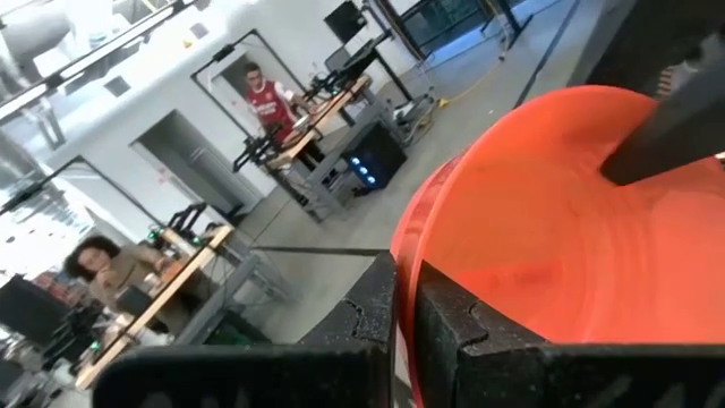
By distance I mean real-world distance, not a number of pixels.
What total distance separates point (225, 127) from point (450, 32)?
3227 millimetres

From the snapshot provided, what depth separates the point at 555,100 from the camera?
116mm

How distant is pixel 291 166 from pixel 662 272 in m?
3.18

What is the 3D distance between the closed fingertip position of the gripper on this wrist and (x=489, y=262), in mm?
43

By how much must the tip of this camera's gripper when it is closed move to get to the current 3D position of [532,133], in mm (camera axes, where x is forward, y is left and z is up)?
(15, -47, 44)

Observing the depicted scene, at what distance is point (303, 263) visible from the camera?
326.8cm

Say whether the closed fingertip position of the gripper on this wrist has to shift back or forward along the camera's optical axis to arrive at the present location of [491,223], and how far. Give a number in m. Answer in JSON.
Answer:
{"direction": "forward", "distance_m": 0.024}

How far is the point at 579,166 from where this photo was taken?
0.13 meters

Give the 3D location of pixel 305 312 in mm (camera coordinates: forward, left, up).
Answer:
(2644, 439, -758)

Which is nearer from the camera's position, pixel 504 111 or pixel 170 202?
pixel 504 111

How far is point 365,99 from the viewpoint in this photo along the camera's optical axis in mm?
3529

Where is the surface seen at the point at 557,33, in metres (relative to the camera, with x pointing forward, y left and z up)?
(3.264, -1.726, 1.564)

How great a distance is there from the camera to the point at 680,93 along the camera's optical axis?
0.334 feet

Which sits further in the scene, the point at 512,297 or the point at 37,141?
the point at 37,141

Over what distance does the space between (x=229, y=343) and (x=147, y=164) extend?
3.50 meters

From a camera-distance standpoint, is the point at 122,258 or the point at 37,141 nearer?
the point at 122,258

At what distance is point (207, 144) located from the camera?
5.11 m

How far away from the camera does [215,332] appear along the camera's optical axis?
2309 millimetres

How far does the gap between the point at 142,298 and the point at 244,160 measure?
1.62 m

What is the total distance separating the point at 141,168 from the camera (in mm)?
4768

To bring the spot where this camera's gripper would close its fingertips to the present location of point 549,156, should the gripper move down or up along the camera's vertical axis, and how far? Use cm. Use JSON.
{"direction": "up", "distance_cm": 3.7}

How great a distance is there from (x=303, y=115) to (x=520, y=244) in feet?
11.75

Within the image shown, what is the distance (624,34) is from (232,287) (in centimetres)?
274.2

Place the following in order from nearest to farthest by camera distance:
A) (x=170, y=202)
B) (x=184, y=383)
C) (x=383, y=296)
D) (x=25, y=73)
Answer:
(x=184, y=383) < (x=383, y=296) < (x=25, y=73) < (x=170, y=202)

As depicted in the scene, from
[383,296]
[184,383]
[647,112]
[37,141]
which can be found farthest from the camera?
[37,141]

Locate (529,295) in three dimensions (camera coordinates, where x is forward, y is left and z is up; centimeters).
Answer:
(13.8, -6.2, -3.3)

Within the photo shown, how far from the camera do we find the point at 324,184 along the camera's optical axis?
3.39 metres
